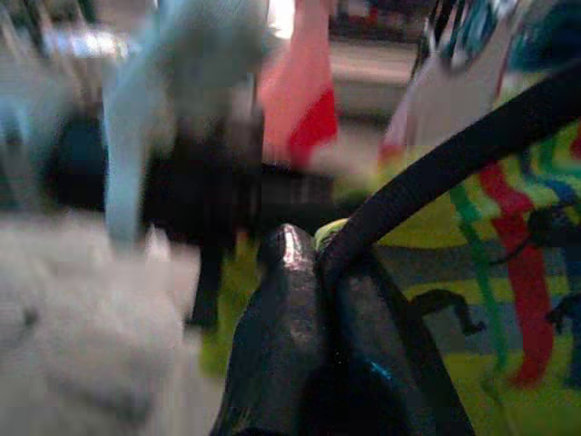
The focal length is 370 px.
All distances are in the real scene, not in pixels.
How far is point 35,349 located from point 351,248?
3.432 feet

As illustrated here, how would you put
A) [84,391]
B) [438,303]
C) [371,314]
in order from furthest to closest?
[84,391]
[438,303]
[371,314]

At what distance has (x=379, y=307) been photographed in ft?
0.200

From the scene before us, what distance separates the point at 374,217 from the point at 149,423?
903 millimetres

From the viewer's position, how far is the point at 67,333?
0.875m

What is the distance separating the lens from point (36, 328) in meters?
0.877

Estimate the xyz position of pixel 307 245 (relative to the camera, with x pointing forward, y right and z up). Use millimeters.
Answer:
(79, 4, -7)

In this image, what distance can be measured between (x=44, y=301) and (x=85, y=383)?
0.251 metres

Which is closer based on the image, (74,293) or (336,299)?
(336,299)

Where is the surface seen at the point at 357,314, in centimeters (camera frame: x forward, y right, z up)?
(6.0, 1.1, -1.7)

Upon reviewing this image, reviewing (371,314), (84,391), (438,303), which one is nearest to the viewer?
(371,314)

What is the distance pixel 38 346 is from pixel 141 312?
0.237 meters

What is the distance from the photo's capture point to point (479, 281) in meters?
0.100

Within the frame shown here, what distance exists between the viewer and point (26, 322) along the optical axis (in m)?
0.883

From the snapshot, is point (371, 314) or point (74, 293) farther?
point (74, 293)

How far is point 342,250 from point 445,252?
4.2cm

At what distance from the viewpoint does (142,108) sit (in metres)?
0.098

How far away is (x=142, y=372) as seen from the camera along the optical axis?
0.830m

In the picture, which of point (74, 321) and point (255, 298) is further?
point (74, 321)

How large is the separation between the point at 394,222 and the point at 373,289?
0.041 feet

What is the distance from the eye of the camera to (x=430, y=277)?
3.73 inches

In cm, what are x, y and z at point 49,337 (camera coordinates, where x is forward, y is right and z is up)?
(86.8, -58.2, -29.8)

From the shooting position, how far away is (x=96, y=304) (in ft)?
3.022
